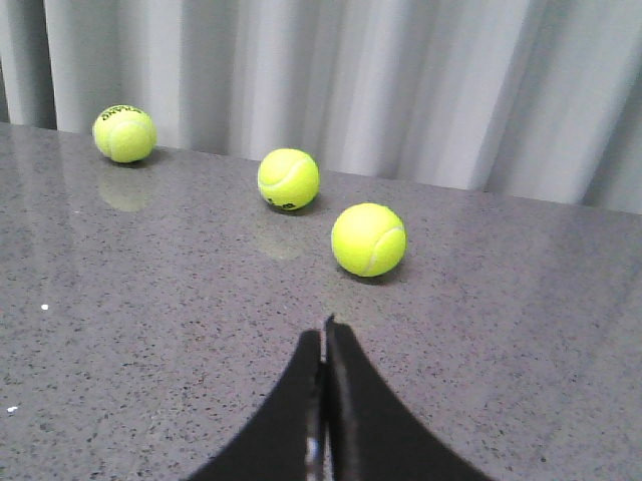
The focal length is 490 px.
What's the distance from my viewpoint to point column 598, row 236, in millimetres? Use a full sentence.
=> Point column 598, row 236 sits 601 mm from the camera.
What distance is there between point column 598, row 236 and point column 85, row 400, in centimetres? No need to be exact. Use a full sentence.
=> Measured point to point, point column 598, row 236 and point column 85, row 400 are 57 cm apart.
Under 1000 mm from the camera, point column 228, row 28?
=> Yes
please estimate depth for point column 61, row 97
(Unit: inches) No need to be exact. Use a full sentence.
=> The distance from the camera to point column 61, row 97 is 25 in.
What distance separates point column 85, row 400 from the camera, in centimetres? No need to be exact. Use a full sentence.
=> In camera coordinates, point column 85, row 400 has a depth of 30 cm.
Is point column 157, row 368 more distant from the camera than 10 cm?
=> Yes
